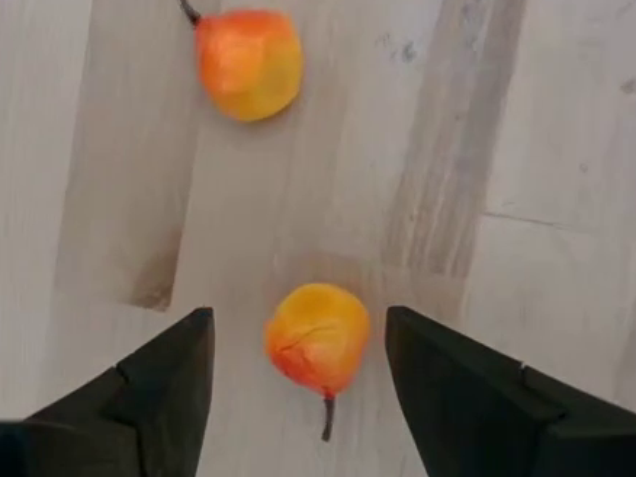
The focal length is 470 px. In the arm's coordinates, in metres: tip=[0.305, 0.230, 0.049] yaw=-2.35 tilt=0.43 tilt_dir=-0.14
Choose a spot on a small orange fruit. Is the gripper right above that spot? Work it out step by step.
Small orange fruit: at (317, 330)
Going straight down, the gripper lands at: (313, 311)
Offset right in the image ~ 0.002 m
Offset up in the image ~ -0.005 m
Image right, in the arm's axes = (cos(yaw), sin(yaw)) = (cos(-2.35), sin(-2.35)) = (-0.703, -0.711)
Image up, in the arm's axes = (-sin(yaw), cos(yaw)) = (0.711, -0.703)
Move = offset right * image right + offset up * image up = 0.002 * (-0.703, -0.711) + (-0.005) * (0.711, -0.703) = (-0.005, 0.002) m
Goal = tip + move = (0.305, 0.230) + (-0.005, 0.002) = (0.300, 0.232) m
Length of the move = sqrt((-0.005)**2 + 0.002**2) = 0.005 m
Lined up (within 0.02 m)? 0.005 < 0.02, so yes
